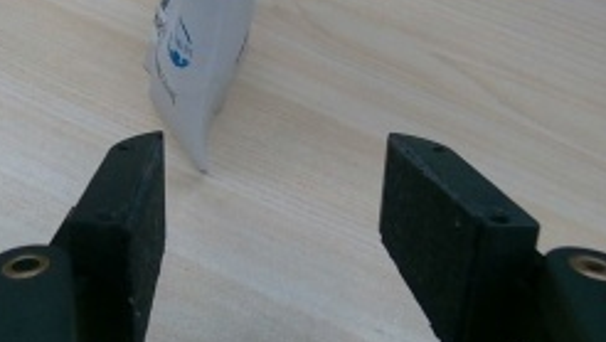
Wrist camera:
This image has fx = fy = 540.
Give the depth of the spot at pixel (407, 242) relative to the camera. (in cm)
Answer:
9.5cm
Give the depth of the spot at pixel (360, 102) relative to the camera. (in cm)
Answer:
22.2cm
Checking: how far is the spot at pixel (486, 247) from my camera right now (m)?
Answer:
0.074m
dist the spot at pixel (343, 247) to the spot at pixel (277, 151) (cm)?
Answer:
4.1cm
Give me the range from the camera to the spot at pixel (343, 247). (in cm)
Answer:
17.3cm
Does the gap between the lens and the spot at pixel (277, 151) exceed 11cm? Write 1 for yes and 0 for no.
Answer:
1
